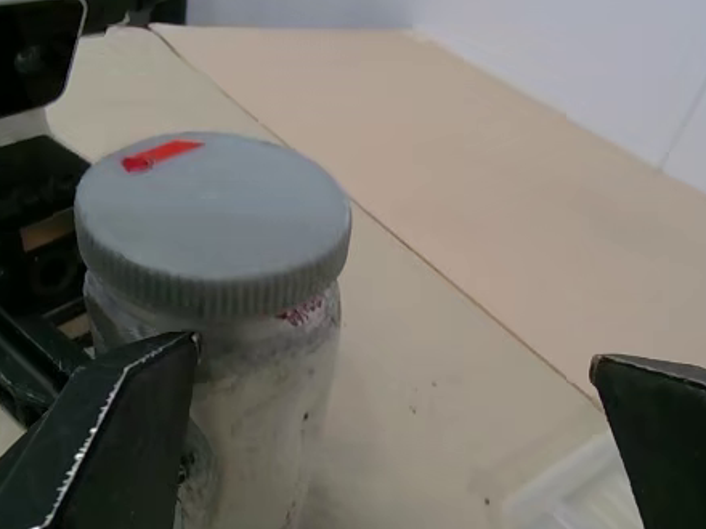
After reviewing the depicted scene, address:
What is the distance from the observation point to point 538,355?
1.193 ft

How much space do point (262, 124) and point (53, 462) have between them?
0.515 metres

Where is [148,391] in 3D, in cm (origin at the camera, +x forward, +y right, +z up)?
(7.8, -2.6, -1.6)

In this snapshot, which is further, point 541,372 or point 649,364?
point 541,372

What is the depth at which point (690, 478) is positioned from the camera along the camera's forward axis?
0.076m

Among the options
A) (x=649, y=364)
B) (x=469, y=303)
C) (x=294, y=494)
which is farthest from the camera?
(x=469, y=303)

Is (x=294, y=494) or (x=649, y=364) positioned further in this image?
(x=294, y=494)

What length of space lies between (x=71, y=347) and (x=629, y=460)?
0.403 feet

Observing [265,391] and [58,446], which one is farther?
[265,391]

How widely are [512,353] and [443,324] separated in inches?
1.67

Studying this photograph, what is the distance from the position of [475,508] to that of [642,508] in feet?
0.616

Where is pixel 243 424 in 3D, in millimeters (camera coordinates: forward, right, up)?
(127, -22, -32)

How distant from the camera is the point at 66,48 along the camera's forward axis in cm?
15.9

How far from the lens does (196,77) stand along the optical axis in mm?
613

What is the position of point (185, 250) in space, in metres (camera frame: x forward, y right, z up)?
(0.108, -0.029, 0.002)

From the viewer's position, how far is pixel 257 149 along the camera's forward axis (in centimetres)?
13.9

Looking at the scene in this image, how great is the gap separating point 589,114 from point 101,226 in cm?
71.5

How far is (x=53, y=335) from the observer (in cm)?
15.1

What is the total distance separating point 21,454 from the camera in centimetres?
6.2

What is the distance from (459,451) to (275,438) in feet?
0.568

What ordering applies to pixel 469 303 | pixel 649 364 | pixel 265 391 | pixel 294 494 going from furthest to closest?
pixel 469 303
pixel 294 494
pixel 265 391
pixel 649 364

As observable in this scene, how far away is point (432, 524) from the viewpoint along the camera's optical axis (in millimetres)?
251

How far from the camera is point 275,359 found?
12.1 centimetres
